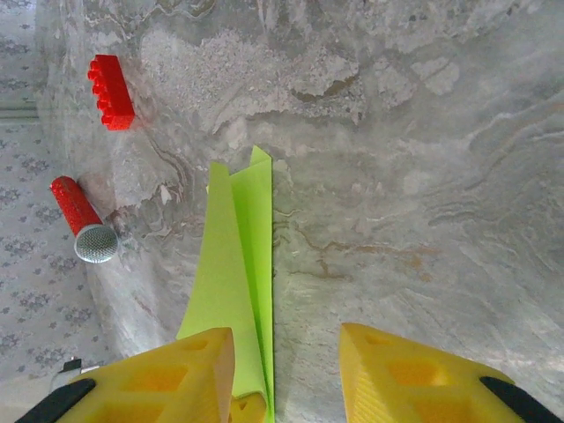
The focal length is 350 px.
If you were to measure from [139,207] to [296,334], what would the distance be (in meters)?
0.25

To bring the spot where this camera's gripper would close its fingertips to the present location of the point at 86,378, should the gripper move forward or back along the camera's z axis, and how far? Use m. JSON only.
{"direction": "back", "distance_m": 0.028}

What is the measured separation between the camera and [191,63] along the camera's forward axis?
0.23m

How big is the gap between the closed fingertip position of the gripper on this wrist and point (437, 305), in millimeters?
73

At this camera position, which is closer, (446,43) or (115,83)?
(446,43)

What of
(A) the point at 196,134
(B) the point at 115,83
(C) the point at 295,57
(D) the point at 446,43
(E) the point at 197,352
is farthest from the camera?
(B) the point at 115,83

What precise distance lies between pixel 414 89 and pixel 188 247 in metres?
0.23

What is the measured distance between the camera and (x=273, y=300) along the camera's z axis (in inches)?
8.67

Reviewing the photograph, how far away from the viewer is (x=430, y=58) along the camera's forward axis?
0.386ft

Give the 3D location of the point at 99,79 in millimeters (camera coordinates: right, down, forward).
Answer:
(-176, -126, 326)

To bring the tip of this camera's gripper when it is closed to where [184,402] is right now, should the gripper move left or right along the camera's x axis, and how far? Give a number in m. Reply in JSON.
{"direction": "left", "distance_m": 0.018}

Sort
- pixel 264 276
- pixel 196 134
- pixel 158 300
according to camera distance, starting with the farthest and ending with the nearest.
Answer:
1. pixel 158 300
2. pixel 196 134
3. pixel 264 276

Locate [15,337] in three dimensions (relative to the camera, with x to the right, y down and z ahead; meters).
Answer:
(-0.507, 0.237, 0.645)

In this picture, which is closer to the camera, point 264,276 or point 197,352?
point 197,352

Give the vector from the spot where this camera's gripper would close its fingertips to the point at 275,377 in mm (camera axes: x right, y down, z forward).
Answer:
(-7, 80, 145)

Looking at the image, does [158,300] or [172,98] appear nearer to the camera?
[172,98]

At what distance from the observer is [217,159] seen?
9.24 inches

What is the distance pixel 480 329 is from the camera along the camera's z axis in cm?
12.4

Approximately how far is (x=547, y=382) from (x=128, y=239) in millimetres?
429

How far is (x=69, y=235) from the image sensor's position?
74.3cm

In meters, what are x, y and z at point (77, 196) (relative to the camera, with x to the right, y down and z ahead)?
(-0.314, -0.023, 0.522)

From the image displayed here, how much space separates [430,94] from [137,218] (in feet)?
1.15

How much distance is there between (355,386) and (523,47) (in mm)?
104

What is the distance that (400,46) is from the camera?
0.12 metres

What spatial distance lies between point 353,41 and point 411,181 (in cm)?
6.1

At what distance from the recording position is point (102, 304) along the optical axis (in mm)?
655

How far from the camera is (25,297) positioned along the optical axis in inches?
26.40
